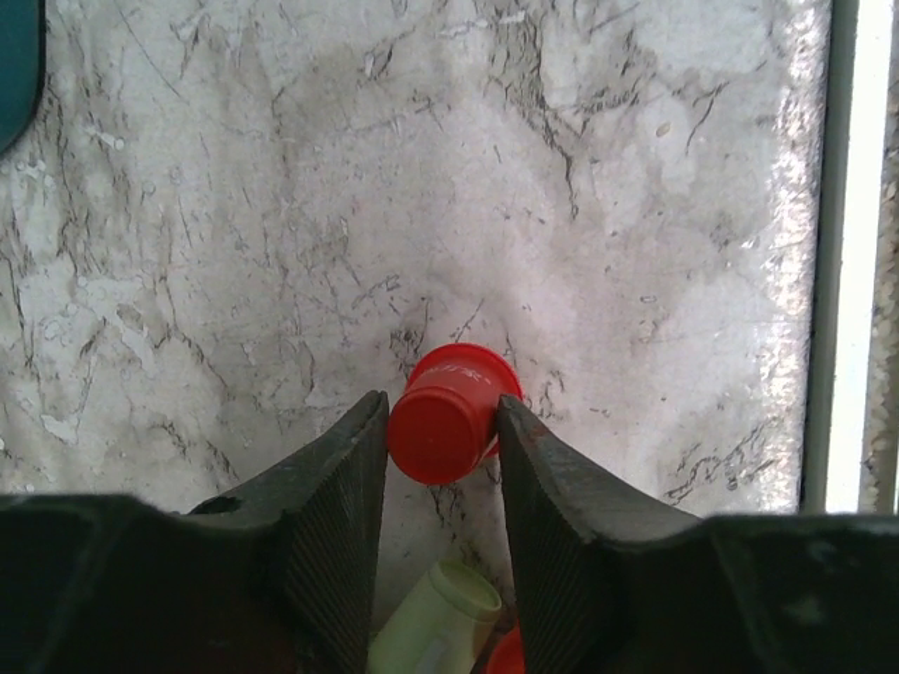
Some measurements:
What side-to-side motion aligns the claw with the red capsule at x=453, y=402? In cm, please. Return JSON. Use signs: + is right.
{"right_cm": 0.7}
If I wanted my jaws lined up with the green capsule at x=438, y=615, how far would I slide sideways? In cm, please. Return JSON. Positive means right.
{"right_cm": 0.3}
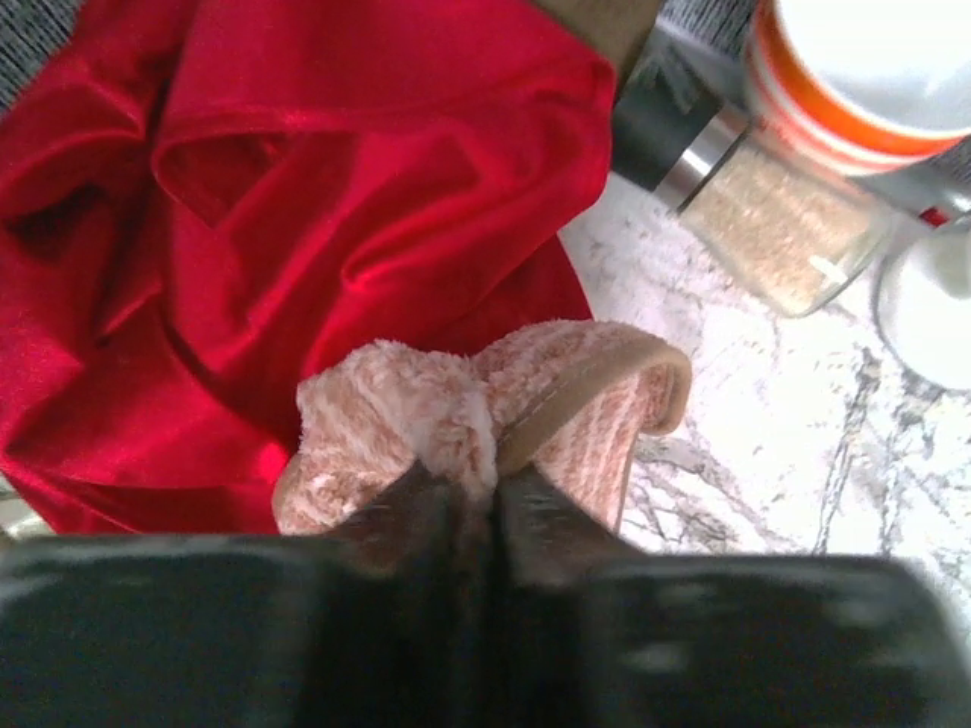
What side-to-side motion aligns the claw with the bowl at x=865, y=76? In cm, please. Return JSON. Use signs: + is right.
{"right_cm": 17.5}
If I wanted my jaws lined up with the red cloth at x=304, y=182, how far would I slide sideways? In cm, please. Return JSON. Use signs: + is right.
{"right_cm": -6.0}
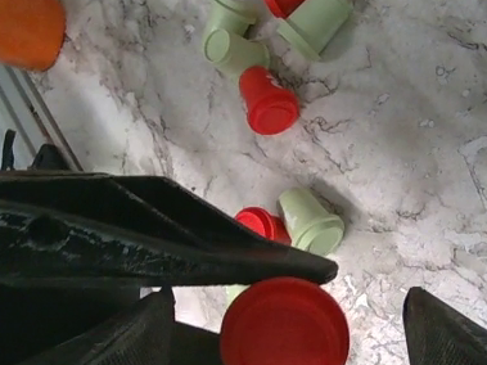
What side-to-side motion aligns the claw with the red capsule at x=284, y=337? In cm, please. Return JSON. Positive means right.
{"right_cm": 0.2}
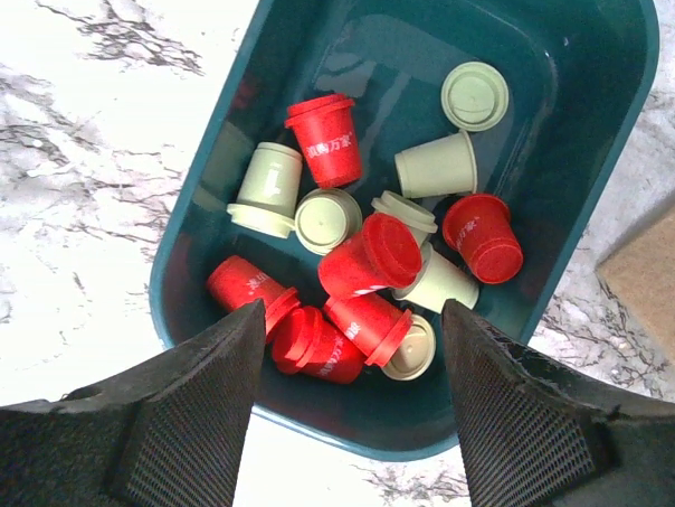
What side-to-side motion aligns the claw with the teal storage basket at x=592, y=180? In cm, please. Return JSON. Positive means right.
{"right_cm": 10.8}
